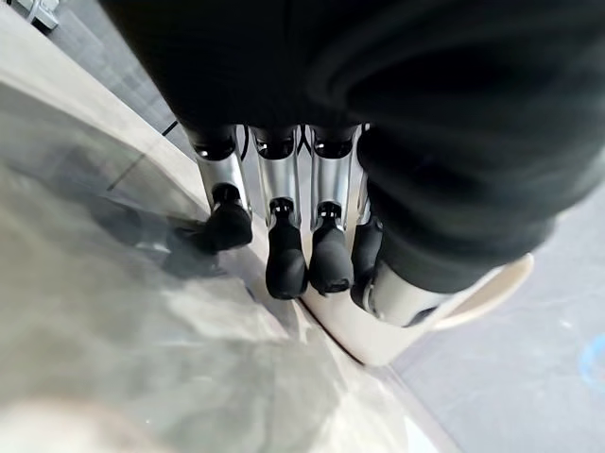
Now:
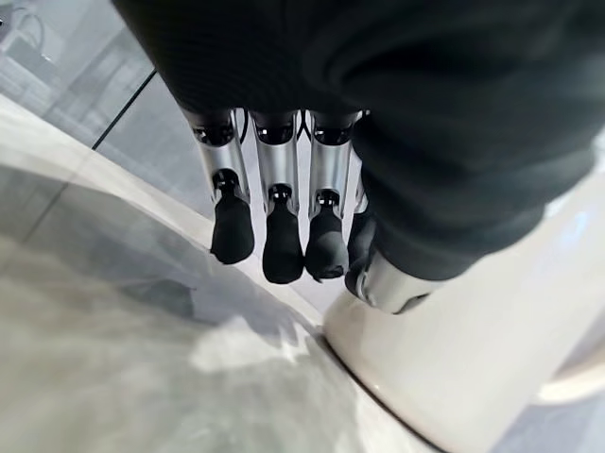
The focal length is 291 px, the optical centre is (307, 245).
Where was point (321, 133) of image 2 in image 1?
on the gripper
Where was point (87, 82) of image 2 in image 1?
hidden
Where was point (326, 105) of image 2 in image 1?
on the gripper
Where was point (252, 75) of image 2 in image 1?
on the gripper
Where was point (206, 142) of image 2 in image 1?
on the gripper
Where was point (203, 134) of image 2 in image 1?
on the gripper
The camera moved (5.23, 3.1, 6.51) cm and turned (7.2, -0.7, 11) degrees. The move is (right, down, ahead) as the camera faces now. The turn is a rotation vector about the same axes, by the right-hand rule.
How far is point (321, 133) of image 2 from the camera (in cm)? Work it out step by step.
Same point in image 1: it moves with the camera, so can't triangulate
Depth by eye ≈ 11.6 cm
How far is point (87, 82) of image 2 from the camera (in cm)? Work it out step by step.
Same point in image 1: hidden, so can't triangulate
Depth by eye ≈ 35.5 cm
